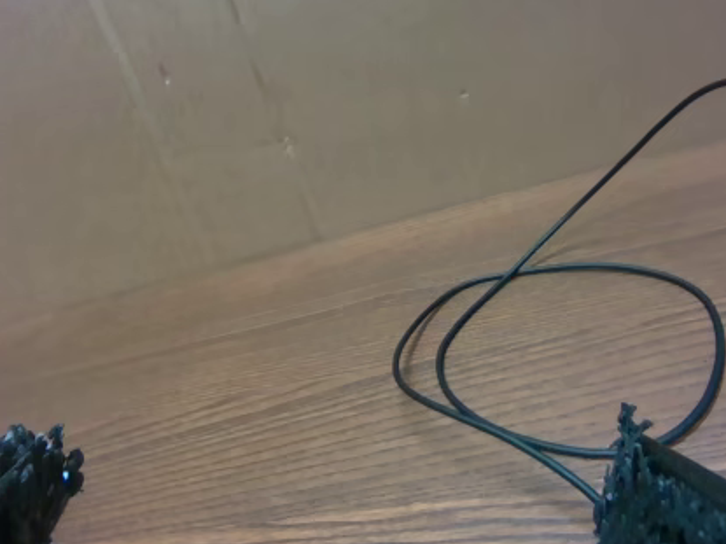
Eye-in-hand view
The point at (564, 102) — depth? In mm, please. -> about 566 millimetres
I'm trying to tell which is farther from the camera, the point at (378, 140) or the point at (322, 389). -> the point at (378, 140)
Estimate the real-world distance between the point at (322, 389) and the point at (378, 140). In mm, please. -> about 293 millimetres
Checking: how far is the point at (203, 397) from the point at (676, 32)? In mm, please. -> about 535 millimetres
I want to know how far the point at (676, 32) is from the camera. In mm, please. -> about 528 millimetres
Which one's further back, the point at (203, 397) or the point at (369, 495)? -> the point at (203, 397)
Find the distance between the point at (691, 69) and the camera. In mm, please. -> about 542 millimetres
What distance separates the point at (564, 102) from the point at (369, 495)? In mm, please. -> about 428 millimetres
